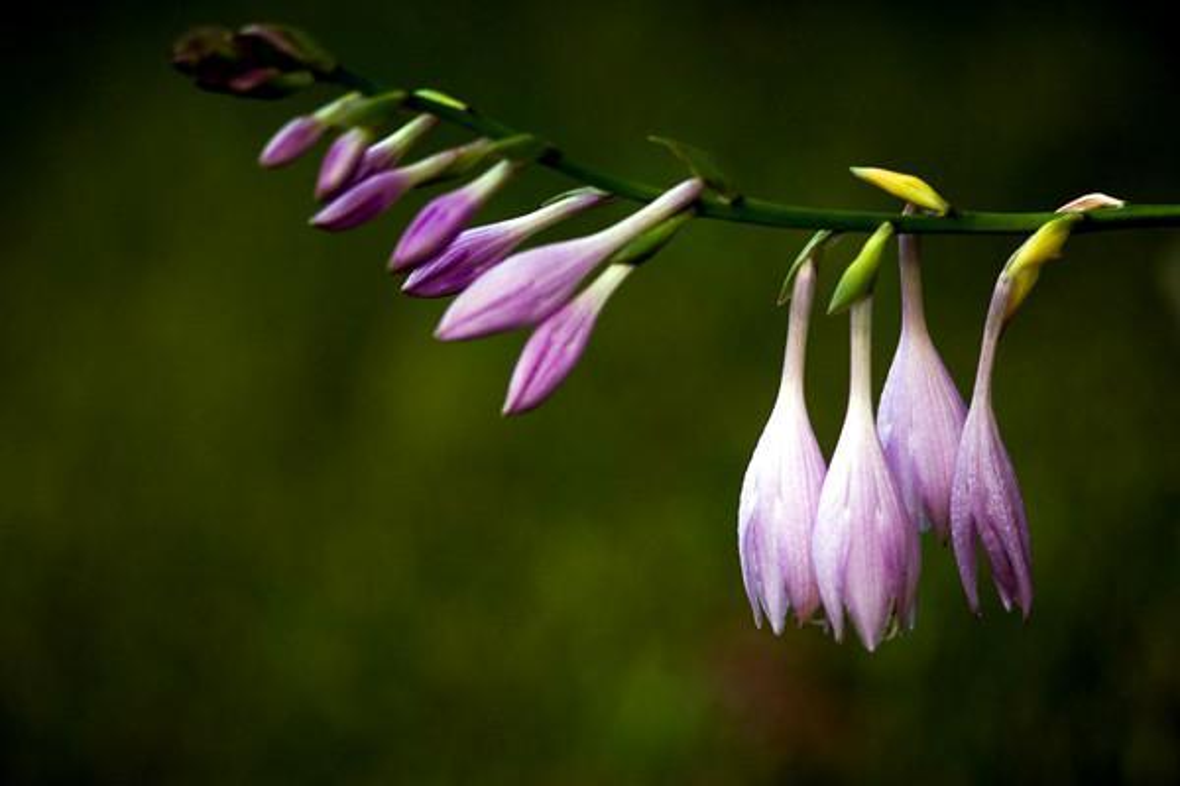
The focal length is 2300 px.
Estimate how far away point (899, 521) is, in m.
0.270
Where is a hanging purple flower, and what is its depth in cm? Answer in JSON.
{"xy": [781, 490], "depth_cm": 27.7}
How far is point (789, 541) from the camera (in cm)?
27.1
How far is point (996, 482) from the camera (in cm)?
26.9
